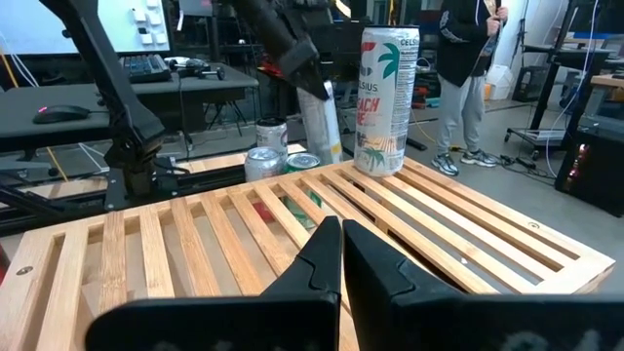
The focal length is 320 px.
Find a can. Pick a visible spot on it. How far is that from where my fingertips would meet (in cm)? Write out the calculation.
Where the fingertips would meet: at (348, 229), depth ≈ 10.9 cm
Can: at (391, 43), depth ≈ 29.6 cm
Ahead = object depth − fingertip depth = 29.6 − 10.9 = 18.7 cm
Right of the fingertips ≈ 5.9 cm
Down from the fingertips ≈ -14.2 cm
Total distance = √(ahead² + right² + down²) = √(18.7² + 5.9² + (-14.2)²) = 24.2 cm
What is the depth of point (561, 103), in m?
3.39
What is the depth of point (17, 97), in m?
1.12
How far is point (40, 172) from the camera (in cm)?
229.1
